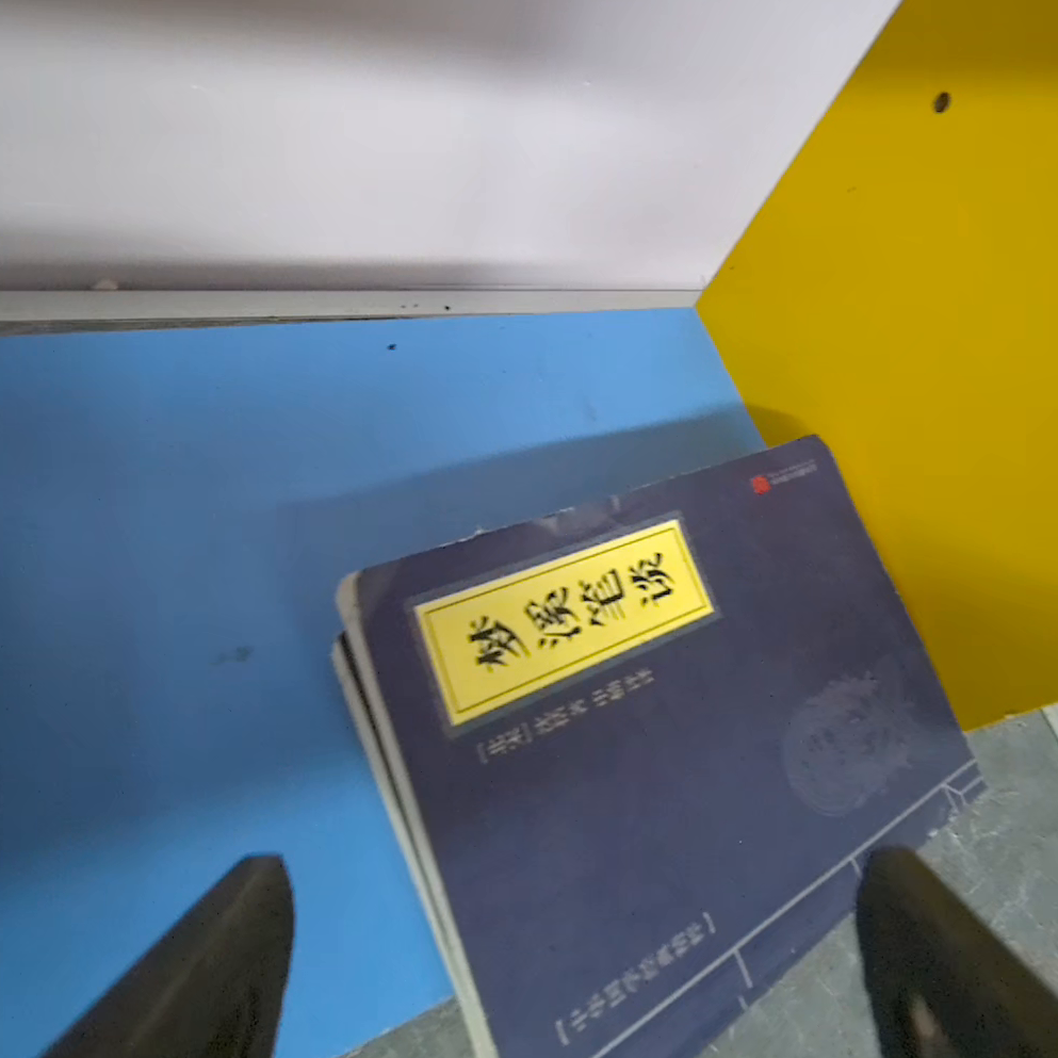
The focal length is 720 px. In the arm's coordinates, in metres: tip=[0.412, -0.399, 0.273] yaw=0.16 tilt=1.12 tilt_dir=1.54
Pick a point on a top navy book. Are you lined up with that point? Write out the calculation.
Top navy book: pixel (666, 720)
Going straight down, the gripper lands at: (397, 963)
Error right in the image ≈ 0.065 m
Error up in the image ≈ 0.055 m
Image right, in the arm's axes = (cos(yaw), sin(yaw)) = (cos(0.16), sin(0.16)) = (0.987, 0.159)
Image up, in the arm's axes = (-sin(yaw), cos(yaw)) = (-0.159, 0.987)
Move = error right × image right + error up × image up = 0.065 × (0.987, 0.159) + 0.055 × (-0.159, 0.987) = (0.055, 0.065) m
New position = tip + move = (0.412, -0.399) + (0.055, 0.065) = (0.467, -0.334) m
Length of the move = √(0.055² + 0.065²) = 0.085 m
Lined up (within 0.02 m)? 0.085 ≥ 0.02, so no
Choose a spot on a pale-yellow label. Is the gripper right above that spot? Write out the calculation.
Pale-yellow label: pixel (566, 614)
Going straight down, the gripper lands at: (397, 963)
Error right in the image ≈ 0.032 m
Error up in the image ≈ 0.079 m
Image right, in the arm's axes = (cos(yaw), sin(yaw)) = (cos(0.16), sin(0.16)) = (0.987, 0.159)
Image up, in the arm's axes = (-sin(yaw), cos(yaw)) = (-0.159, 0.987)
Move = error right × image right + error up × image up = 0.032 × (0.987, 0.159) + 0.079 × (-0.159, 0.987) = (0.019, 0.083) m
New position = tip + move = (0.412, -0.399) + (0.019, 0.083) = (0.431, -0.316) m
Length of the move = √(0.019² + 0.083²) = 0.085 m
Lined up (within 0.02 m)? 0.085 ≥ 0.02, so no
